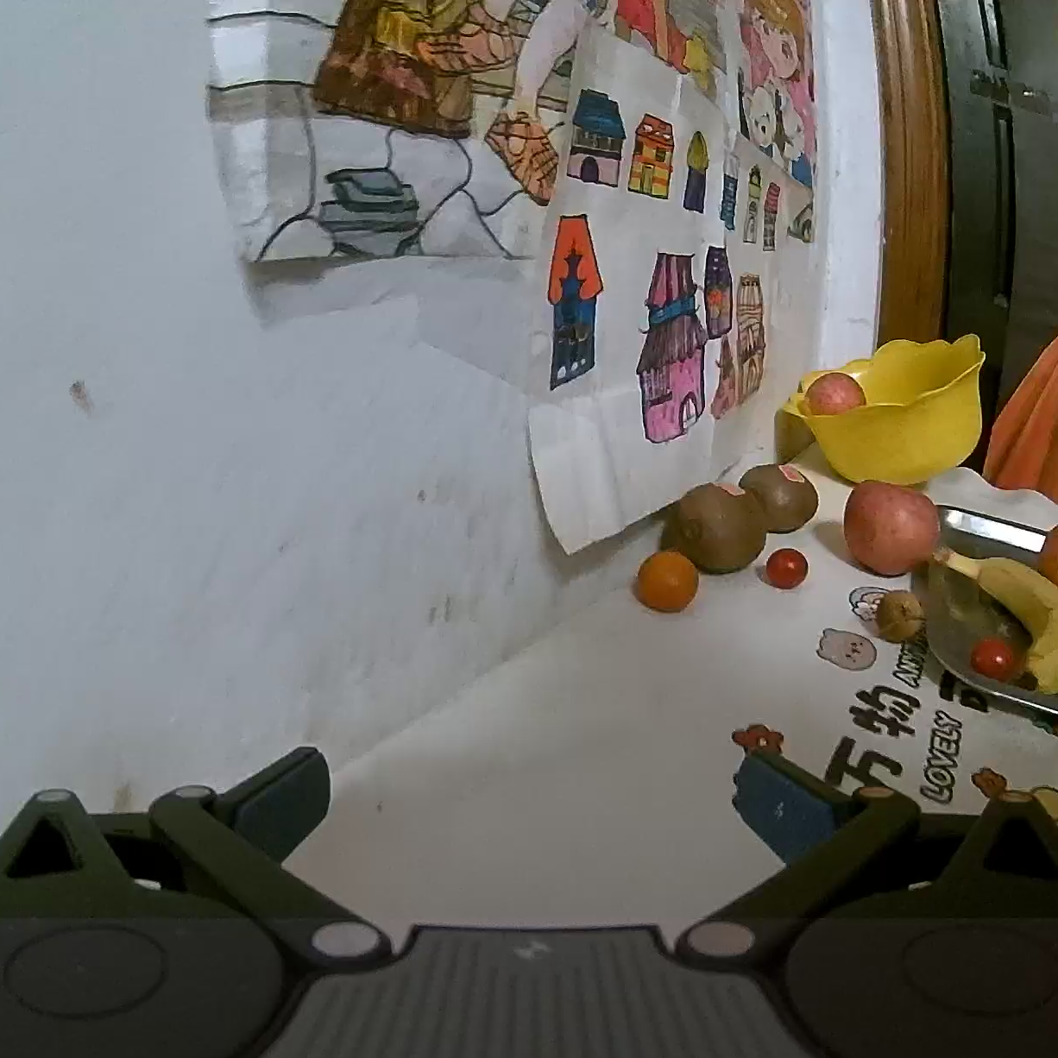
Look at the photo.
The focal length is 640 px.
1. To tow the banana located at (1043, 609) closer to the centre of the photo, which side of it should the rope be tied to, left or right?
left
2. Want the yellow bowl located at (918, 426) farther from the image centre? Push it from which side, left or right?
left
3. If the banana slid into the small round orange citrus fruit located at (669, 582), which way would the small round orange citrus fruit located at (669, 582) get knocked from the camera's view, right or left?
left
4. Is it true that the yellow bowl located at (918, 426) is anywhere but the left half of the image?
yes
